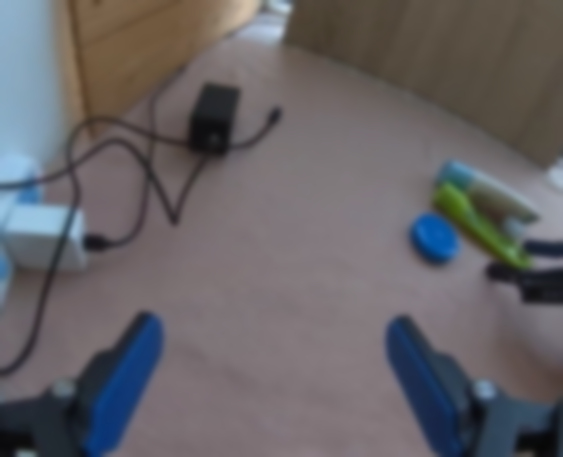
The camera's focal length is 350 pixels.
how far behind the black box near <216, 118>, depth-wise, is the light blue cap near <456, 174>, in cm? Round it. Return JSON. {"result_cm": 6}
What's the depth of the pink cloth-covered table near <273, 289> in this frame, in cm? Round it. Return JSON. {"result_cm": 25}
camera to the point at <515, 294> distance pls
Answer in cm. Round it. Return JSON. {"result_cm": 30}
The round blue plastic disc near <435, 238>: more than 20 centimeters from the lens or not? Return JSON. {"result": true}
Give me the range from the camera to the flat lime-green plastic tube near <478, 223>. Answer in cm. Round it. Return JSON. {"result_cm": 33}
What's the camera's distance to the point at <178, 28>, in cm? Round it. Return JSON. {"result_cm": 35}
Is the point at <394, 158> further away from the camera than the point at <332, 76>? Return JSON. {"result": false}
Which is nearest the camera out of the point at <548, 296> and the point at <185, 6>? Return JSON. {"result": "point at <548, 296>"}
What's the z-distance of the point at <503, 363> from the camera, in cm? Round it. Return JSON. {"result_cm": 25}
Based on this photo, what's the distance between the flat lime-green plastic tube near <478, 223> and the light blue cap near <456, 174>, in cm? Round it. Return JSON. {"result_cm": 6}
